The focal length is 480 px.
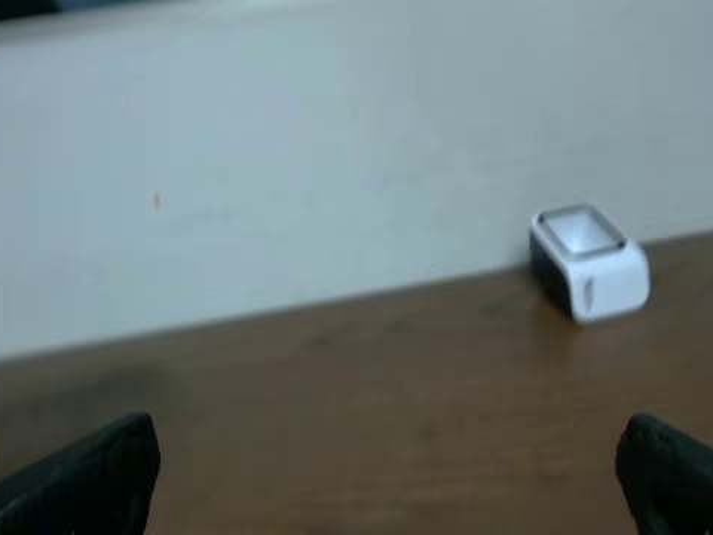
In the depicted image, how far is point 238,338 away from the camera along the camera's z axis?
59.4cm

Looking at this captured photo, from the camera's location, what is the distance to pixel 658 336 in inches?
17.43

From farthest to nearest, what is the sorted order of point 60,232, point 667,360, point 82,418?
point 60,232, point 82,418, point 667,360

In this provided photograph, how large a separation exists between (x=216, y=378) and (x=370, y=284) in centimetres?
22.2

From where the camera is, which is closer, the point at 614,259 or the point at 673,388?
the point at 673,388

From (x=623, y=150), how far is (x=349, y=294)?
1.287ft

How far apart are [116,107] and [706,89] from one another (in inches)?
27.42

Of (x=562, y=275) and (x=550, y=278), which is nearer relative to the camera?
(x=562, y=275)

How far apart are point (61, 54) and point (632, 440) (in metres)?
0.631

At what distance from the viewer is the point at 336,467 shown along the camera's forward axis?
371 mm

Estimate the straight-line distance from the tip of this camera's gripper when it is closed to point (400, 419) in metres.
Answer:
0.327

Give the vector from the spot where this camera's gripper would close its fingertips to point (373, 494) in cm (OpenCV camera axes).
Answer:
(0.7, 12.7, 24.5)

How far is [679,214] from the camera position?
62.0 cm

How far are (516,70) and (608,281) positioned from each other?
262 millimetres

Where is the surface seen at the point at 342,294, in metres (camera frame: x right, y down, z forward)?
(-0.017, 0.036, 0.635)

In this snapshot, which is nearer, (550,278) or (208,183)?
(550,278)

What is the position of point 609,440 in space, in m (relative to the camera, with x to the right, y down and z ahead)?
(0.186, 0.127, 0.341)

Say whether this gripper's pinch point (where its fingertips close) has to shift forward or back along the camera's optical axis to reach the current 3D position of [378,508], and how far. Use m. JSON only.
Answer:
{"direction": "forward", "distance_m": 0.232}

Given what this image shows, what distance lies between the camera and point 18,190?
22.63 inches

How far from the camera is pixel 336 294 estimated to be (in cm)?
63.5

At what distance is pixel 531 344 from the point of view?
472mm

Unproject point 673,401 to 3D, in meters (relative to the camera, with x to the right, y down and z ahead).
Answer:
(0.250, 0.106, 0.362)

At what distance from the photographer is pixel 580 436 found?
35.1 centimetres

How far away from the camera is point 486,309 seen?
55.0 cm

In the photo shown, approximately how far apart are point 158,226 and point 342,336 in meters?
0.259

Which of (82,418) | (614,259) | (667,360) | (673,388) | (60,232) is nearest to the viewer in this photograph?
(673,388)

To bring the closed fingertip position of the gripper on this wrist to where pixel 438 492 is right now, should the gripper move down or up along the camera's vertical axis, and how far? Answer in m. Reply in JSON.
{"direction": "down", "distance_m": 0.122}
